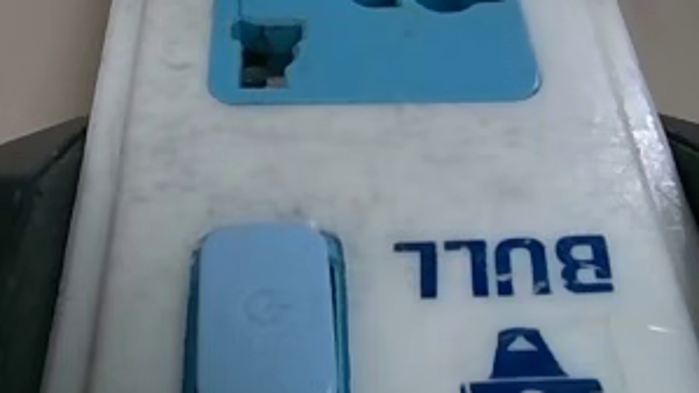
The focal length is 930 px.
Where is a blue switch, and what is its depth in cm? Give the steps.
Pixel: (265, 342)
Endpoints: (188, 341), (344, 341)
Apparent size = 344 − 188 = 156 px
Actual size ≈ 1.2 cm
Distance = focal length × actual size / apparent size = 930 × 1.2 / 156 = 7.2 cm
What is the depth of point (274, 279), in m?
0.073
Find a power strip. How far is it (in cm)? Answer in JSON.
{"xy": [379, 207], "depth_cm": 8.0}
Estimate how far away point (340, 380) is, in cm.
6.8
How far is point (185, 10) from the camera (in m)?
0.099
